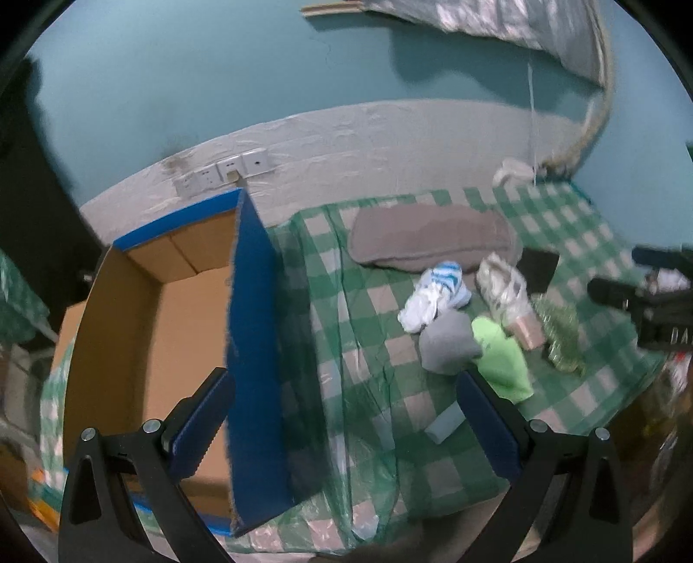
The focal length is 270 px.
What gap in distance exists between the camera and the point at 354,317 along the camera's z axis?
0.912 feet

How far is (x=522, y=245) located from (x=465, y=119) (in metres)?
0.590

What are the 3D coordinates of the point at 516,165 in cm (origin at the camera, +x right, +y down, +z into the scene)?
(55.9, -41.0, 66.2)

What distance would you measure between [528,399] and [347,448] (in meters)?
0.184

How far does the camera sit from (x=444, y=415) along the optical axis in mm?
208

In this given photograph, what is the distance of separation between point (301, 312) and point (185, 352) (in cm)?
15.7

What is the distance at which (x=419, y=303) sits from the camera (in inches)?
9.72

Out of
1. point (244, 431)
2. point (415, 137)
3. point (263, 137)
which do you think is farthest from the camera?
point (415, 137)

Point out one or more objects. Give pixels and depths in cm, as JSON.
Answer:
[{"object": "cardboard box", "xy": [143, 329], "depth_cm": 29.8}]

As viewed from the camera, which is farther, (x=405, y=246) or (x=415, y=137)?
(x=415, y=137)

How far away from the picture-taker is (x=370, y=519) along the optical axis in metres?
0.153

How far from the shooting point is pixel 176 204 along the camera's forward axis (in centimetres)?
74.8

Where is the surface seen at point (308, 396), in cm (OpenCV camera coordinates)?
(-3.4, 9.7, 23.1)

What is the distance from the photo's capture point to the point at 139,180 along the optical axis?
2.066 ft

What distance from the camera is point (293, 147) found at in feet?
2.266

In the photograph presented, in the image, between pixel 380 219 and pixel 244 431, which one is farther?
pixel 380 219

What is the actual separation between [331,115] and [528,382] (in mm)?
753

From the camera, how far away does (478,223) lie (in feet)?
0.934
